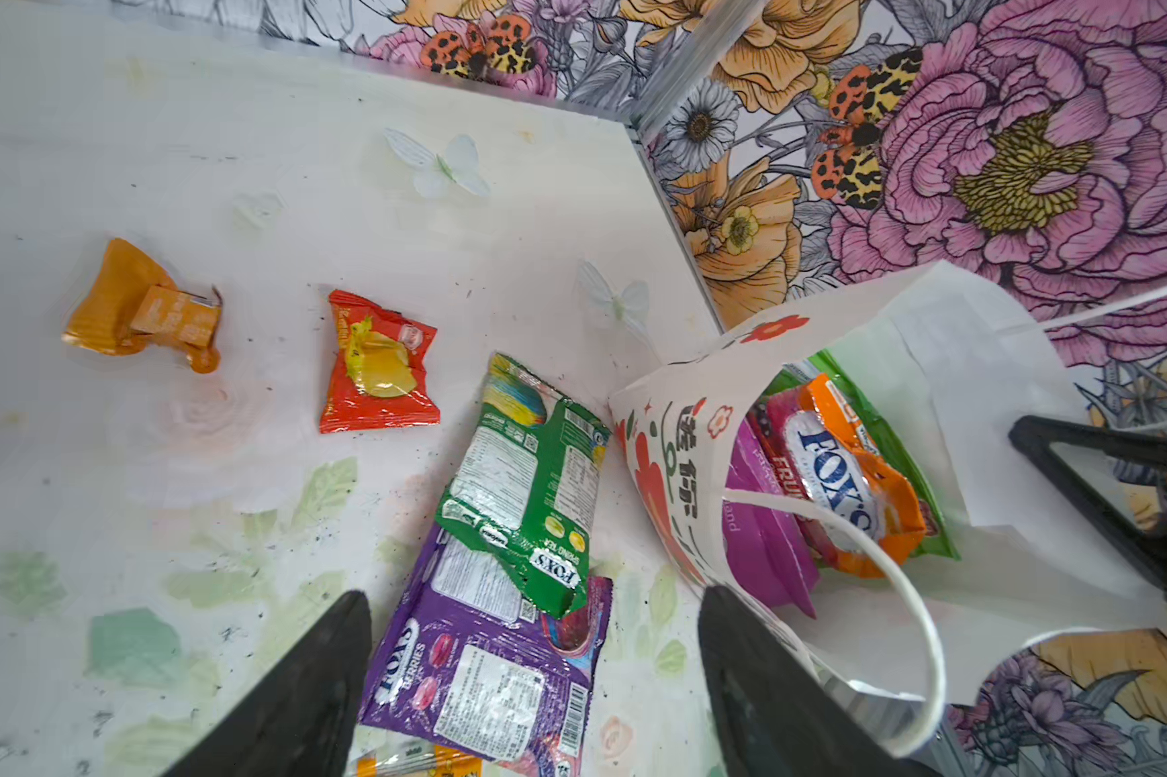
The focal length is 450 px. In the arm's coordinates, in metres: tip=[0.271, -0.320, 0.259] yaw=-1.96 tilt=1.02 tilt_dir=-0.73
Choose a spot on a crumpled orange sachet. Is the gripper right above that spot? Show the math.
Crumpled orange sachet: pixel (141, 309)
Where the gripper would land: (358, 609)
Gap right in the image ≈ -0.158 m
Gap up in the image ≈ 0.159 m
Image right, in the arm's axes = (cos(yaw), sin(yaw)) = (cos(-1.96), sin(-1.96)) = (-0.379, -0.925)
Image up, in the arm's axes = (-sin(yaw), cos(yaw)) = (0.925, -0.379)
Move = gap right × image right + gap up × image up = -0.158 × (-0.379, -0.925) + 0.159 × (0.925, -0.379) = (0.207, 0.086) m
New position = tip + move = (0.271, -0.320) + (0.207, 0.086) = (0.478, -0.234) m
Distance to move = √(0.207² + 0.086²) = 0.224 m
Lined up (within 0.02 m)? 0.224 ≥ 0.02, so no
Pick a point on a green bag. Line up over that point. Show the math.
Green bag: pixel (912, 471)
Where the gripper would land: (358, 609)
Gap right in the image ≈ 0.290 m
Gap up in the image ≈ 0.071 m
Image right, in the arm's axes = (cos(yaw), sin(yaw)) = (cos(-1.96), sin(-1.96)) = (-0.379, -0.925)
Image up, in the arm's axes = (-sin(yaw), cos(yaw)) = (0.925, -0.379)
Move = gap right × image right + gap up × image up = 0.290 × (-0.379, -0.925) + 0.071 × (0.925, -0.379) = (-0.044, -0.295) m
New position = tip + move = (0.271, -0.320) + (-0.044, -0.295) = (0.227, -0.615) m
Distance to move = √((-0.044)² + (-0.295)²) = 0.298 m
Lined up before moving (within 0.02 m)? 0.298 ≥ 0.02, so no
